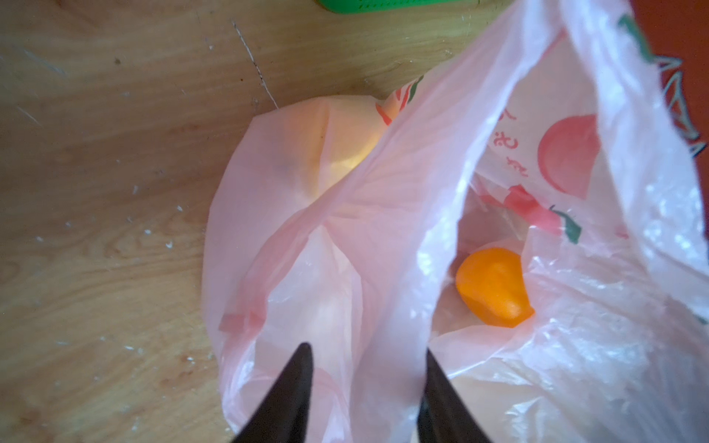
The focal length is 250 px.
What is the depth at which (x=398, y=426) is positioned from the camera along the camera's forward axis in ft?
0.260

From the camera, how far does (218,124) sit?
21.2 centimetres

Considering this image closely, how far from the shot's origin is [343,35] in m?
0.247

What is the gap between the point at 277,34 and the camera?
0.753 ft

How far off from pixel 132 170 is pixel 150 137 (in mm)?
28

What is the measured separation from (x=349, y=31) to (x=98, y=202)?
0.256 metres

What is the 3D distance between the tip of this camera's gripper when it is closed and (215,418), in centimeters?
18.9

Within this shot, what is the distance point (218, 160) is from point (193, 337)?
0.136 metres

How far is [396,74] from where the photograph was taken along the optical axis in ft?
0.860

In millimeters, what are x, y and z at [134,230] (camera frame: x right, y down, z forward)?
(-174, 13, 192)

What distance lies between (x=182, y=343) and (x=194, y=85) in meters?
0.197

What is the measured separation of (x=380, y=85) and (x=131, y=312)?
28.3 cm

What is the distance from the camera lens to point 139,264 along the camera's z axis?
0.628 ft

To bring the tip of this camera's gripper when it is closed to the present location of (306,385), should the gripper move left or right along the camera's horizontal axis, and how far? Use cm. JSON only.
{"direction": "left", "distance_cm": 1.7}

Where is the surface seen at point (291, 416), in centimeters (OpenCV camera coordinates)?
(-1.8, 5.0, 6.6)

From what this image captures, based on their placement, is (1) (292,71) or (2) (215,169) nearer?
(2) (215,169)

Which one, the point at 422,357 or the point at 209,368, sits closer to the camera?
the point at 422,357

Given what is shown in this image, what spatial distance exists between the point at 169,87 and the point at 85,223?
11.6 cm

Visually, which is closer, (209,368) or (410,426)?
(410,426)

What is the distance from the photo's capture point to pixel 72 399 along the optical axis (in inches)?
6.96

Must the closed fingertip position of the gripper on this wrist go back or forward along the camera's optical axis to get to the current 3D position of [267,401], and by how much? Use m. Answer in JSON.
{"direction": "back", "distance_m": 0.028}

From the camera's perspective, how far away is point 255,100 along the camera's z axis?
221 millimetres

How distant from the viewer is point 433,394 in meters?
0.070

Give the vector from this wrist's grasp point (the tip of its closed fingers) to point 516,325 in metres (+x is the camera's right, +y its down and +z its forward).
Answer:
(0.131, 0.037, 0.113)

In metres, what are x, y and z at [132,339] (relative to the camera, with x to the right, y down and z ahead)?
(-0.172, 0.089, 0.188)
